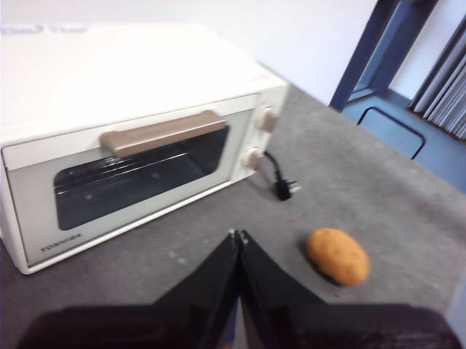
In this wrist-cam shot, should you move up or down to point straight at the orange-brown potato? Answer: Down
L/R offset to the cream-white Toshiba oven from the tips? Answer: Left: 10.3cm
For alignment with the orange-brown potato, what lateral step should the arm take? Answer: Right: 13.6cm
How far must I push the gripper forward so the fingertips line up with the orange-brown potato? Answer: Roughly 28.8cm
